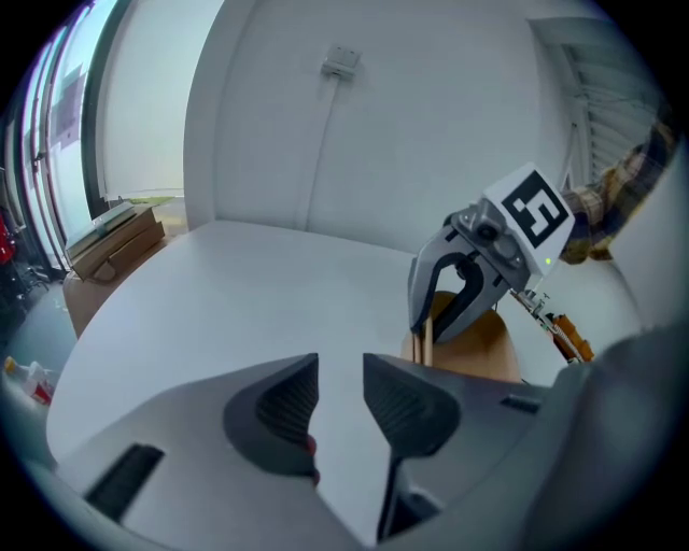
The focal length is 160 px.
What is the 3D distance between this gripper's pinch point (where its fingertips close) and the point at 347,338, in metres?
0.12

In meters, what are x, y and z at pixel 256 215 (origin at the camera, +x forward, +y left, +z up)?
(0.453, 0.268, 0.183)

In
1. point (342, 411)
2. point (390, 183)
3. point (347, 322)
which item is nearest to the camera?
point (342, 411)

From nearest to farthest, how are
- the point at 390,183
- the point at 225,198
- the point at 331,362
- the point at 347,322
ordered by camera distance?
the point at 331,362
the point at 347,322
the point at 225,198
the point at 390,183

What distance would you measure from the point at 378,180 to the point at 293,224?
1.019ft

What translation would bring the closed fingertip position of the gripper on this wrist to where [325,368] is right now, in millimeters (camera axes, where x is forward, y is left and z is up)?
(72, 29, -62)

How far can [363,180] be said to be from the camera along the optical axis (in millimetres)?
468

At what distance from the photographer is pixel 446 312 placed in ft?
0.51

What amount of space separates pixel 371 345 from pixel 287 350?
0.12m

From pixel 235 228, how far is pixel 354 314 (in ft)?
1.30

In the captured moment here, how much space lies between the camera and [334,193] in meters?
0.47

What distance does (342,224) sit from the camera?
1.775ft

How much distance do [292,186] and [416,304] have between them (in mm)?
456

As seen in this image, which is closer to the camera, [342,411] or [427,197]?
[342,411]

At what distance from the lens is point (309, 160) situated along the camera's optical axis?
1.306 feet

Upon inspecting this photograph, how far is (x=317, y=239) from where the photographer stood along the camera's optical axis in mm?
467

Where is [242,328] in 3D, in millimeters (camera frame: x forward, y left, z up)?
(190, 133, -72)

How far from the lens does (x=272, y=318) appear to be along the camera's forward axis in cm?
22.0

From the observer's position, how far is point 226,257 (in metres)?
0.29

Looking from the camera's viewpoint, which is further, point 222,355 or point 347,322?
point 347,322

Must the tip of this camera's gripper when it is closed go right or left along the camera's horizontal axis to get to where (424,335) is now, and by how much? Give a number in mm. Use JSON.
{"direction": "right", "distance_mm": 75}

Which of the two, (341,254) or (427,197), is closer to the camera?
(341,254)

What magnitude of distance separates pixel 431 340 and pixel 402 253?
447 millimetres

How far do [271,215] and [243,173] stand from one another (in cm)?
14.9

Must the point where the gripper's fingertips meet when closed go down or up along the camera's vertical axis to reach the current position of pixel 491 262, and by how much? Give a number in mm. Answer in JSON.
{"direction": "up", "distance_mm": 66}

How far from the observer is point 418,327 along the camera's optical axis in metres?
0.15

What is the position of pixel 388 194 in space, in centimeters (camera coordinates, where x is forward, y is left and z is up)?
(51.0, -15.3, 27.5)
